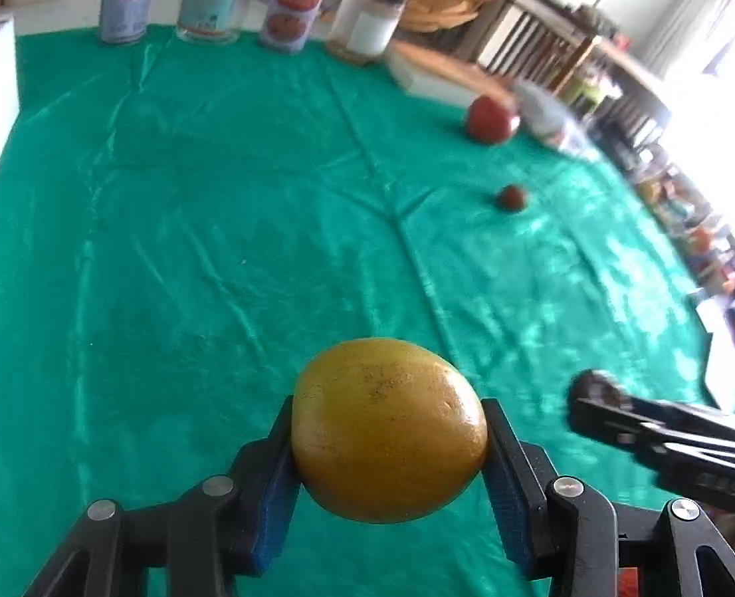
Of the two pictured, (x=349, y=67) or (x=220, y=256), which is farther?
(x=349, y=67)

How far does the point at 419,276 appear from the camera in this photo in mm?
312

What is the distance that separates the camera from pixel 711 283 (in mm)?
767

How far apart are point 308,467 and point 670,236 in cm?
98.1

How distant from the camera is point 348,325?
0.863 feet

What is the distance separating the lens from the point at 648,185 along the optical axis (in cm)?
80.3

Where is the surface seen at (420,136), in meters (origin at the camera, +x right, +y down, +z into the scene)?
(0.060, -0.187, 0.445)

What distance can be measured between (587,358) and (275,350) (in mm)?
279

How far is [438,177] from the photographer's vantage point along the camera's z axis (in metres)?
0.407

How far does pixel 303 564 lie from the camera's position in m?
0.171

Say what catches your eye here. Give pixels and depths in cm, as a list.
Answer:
- green tablecloth [210,235]: 26.2 cm
- small fruit [512,198]: 41.2 cm
- apple [490,119]: 46.9 cm
- yellow-orange citrus fruit [389,427]: 8.8 cm

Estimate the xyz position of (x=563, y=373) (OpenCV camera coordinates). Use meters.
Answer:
(0.165, 0.063, 0.315)

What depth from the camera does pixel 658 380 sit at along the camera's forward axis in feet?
1.214

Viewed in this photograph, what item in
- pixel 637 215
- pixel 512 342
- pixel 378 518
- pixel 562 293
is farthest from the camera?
pixel 637 215

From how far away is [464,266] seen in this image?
0.341 m

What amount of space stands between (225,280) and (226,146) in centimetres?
13.9

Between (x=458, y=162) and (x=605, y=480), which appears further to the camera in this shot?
(x=458, y=162)

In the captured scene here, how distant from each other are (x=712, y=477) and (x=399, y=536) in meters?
0.160
